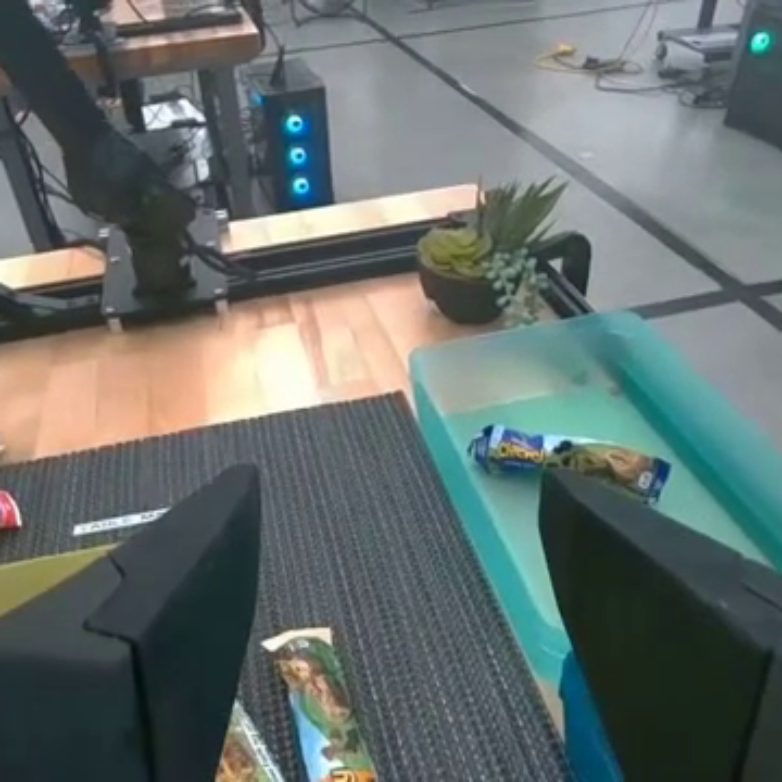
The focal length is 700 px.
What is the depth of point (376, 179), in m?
3.030
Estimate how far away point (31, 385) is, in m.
0.633
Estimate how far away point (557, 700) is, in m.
0.374
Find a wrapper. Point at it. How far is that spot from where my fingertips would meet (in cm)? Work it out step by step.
Where the fingertips would meet: at (411, 504), depth ≈ 10.9 cm
Wrapper: at (324, 739), depth ≈ 34.8 cm
Forward = object depth − fingertip depth = 34.8 − 10.9 = 23.9 cm
Right of the fingertips ≈ -2.0 cm
Down from the fingertips ≈ 15.8 cm
Total distance = √(forward² + right² + down²) = √(23.9² + (-2.0)² + 15.8²) = 28.7 cm
